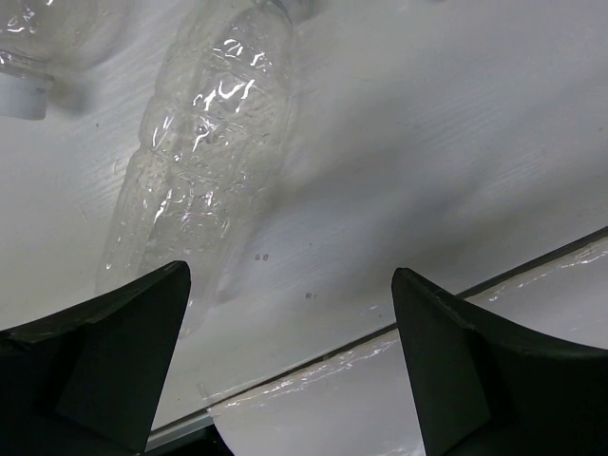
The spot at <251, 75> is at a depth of 21 cm.
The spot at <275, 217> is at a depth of 23 cm.
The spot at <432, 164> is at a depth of 22 cm.
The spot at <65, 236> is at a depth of 24 cm.
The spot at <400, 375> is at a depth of 26 cm.
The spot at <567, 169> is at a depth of 22 cm.
